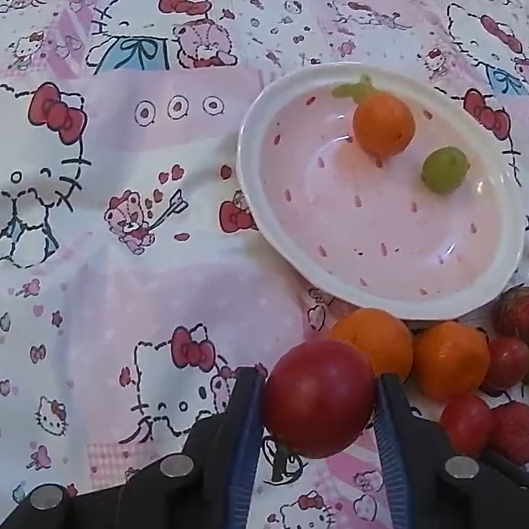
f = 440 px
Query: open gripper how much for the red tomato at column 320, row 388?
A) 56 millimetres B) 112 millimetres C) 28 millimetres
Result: C
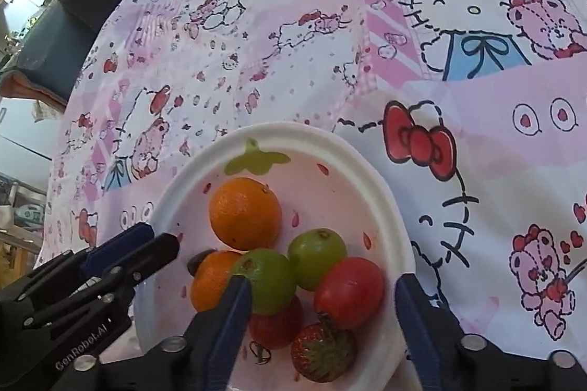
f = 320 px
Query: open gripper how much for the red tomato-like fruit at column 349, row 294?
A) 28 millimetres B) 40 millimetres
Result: A
